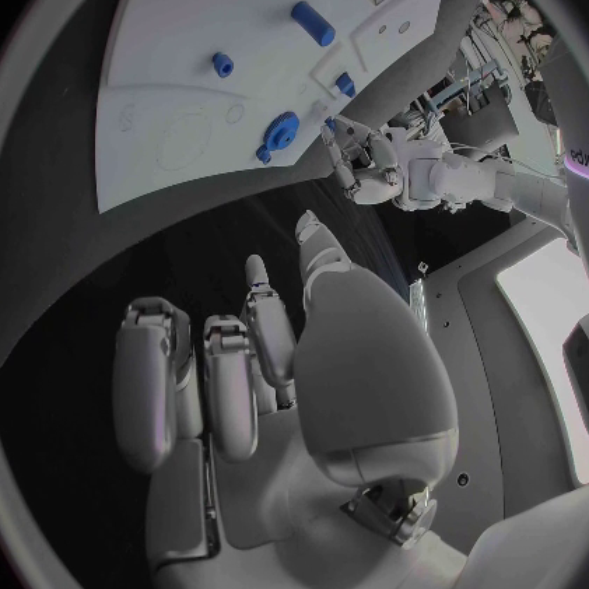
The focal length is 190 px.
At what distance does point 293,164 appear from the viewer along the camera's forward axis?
0.413 m

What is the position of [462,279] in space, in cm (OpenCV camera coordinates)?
(247.9, -19.2, 211.3)

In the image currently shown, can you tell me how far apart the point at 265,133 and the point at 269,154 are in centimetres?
3.4

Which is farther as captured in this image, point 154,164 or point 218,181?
point 218,181

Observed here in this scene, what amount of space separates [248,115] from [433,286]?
3.256m

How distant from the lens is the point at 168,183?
0.186 meters

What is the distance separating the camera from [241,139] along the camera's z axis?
0.217 meters

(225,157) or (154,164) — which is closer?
(154,164)

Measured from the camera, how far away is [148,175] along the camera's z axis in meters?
0.150

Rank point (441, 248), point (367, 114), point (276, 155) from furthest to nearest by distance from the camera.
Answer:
point (441, 248)
point (367, 114)
point (276, 155)

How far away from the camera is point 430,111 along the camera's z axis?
2.666ft

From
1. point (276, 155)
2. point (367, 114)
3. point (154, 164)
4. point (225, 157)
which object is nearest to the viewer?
point (154, 164)

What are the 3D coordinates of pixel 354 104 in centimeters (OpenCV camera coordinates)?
(12.9, -34.0, 32.5)

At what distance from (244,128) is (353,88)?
182mm

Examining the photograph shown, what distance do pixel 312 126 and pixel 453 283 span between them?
3.037 meters

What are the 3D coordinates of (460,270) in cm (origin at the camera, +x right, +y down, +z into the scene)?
(254.6, -30.3, 219.6)

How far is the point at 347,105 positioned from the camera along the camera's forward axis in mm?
319

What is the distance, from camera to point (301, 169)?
0.511 m

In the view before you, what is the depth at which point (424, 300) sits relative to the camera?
2.532 m

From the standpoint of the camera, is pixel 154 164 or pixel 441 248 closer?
pixel 154 164

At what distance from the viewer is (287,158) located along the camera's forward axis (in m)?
0.369

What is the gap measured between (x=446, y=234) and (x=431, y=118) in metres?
1.975

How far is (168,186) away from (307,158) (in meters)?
0.380
